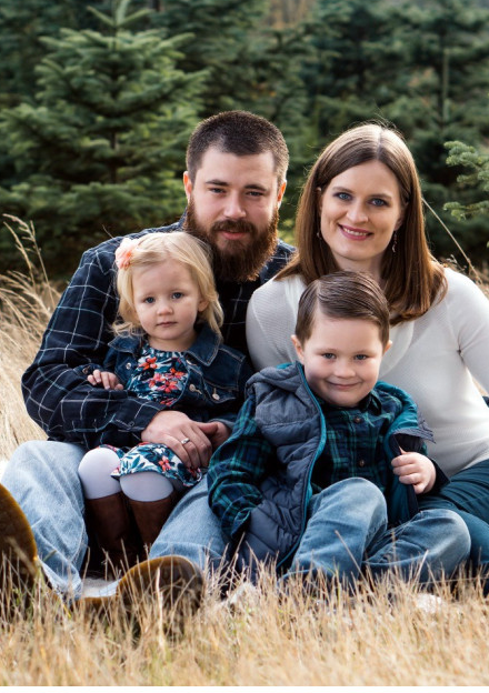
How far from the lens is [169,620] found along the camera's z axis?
2315 millimetres

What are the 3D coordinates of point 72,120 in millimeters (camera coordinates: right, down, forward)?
(-1204, -1587, 6900)

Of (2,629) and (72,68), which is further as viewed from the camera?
(72,68)

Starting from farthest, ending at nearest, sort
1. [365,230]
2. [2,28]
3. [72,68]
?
[2,28], [72,68], [365,230]

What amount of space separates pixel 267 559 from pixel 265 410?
1.30 ft

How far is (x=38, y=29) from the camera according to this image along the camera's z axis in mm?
8591

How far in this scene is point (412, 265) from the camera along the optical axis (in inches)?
115

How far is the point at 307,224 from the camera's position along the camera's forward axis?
3.01 meters

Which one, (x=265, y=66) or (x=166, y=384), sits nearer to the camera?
(x=166, y=384)

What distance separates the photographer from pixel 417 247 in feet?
9.59

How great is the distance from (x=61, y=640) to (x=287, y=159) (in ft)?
5.79

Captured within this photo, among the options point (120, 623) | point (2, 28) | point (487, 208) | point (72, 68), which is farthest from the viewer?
point (2, 28)

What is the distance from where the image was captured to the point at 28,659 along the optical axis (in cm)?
232

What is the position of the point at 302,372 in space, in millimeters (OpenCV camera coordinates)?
(162, 72, 2720)

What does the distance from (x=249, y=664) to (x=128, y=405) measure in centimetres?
93

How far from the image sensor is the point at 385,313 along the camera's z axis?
266 cm

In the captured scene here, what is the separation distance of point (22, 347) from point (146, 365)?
2.37 meters

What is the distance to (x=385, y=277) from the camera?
2989 mm

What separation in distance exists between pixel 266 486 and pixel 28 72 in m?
7.26

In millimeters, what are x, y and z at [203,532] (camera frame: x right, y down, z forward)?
(-106, 487, 2590)

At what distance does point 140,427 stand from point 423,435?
819mm

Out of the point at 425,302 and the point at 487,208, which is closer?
the point at 425,302

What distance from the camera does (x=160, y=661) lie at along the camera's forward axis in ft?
7.54
